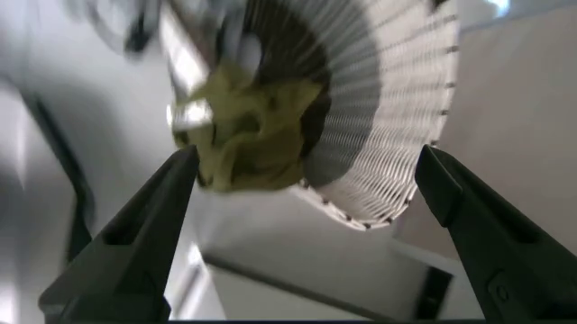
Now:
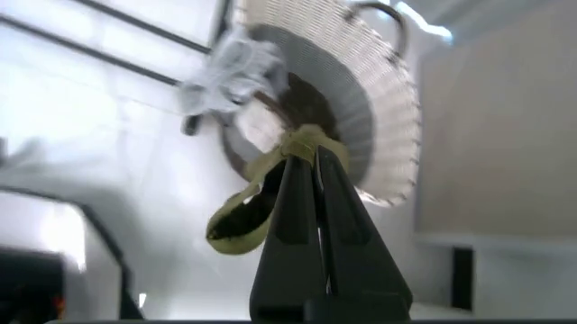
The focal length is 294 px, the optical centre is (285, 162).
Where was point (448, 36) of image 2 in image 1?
[503, 8]
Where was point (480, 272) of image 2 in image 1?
[454, 300]
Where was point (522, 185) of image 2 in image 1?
[544, 223]
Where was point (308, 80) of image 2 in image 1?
[305, 16]
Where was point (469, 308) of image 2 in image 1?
out of view
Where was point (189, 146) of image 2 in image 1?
[127, 72]
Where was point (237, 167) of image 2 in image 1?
hidden
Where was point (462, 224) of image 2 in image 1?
[451, 247]
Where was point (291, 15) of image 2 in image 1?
out of view
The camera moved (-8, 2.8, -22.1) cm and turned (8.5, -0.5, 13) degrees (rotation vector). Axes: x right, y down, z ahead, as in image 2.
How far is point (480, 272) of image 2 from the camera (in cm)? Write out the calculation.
In image 1: (454, 300)
Lens distortion: small
With the camera's turn undone = (454, 300) rotated by (-8.5, 0.5, -13) degrees = (505, 311)
Parallax in y = 311 - 272 = 39 px
Pixels from centre = 311 - 162 = 149 px
Depth = (focal length * move down - pixels from centre * move ahead) / parallax = (294 * 2.8 - 149 * (-22.1)) / 39 = (823.2 - (-3292.9)) / 39 = 4116.1 / 39 = 105.5 cm
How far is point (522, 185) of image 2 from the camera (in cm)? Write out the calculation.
In image 1: (544, 223)
Lens distortion: small
With the camera's turn undone = (544, 223) rotated by (-8.5, 0.5, -13) degrees = (568, 207)
Parallax in x = 568 - 522 = 46 px
Pixels from centre = 568 - 285 = 283 px
Depth = (focal length * move right - pixels from centre * move ahead) / parallax = (294 * (-8) - 283 * (-22.1)) / 46 = (-2352 - (-6254.3)) / 46 = 3902.3 / 46 = 84.8 cm
